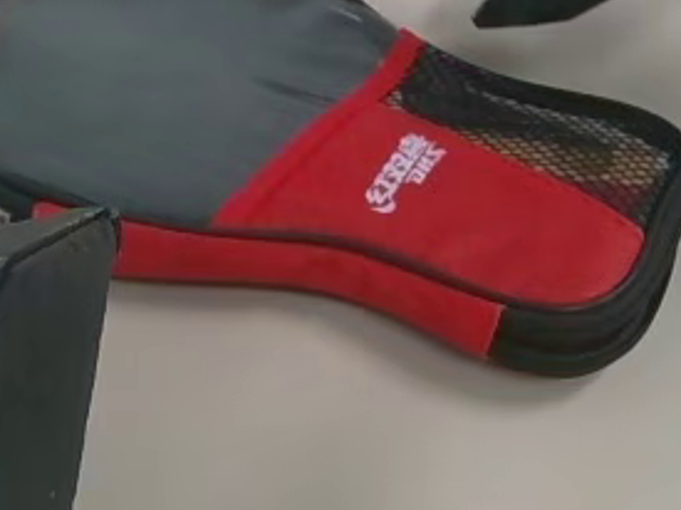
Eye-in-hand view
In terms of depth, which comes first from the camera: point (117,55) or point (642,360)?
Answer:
Between point (117,55) and point (642,360), the one closer to the camera is point (642,360).
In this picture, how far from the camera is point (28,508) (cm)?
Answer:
Point (28,508) appears at a camera distance of 7.8 cm.
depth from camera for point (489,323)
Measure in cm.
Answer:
Looking through the camera, point (489,323) is about 27.3 cm away.
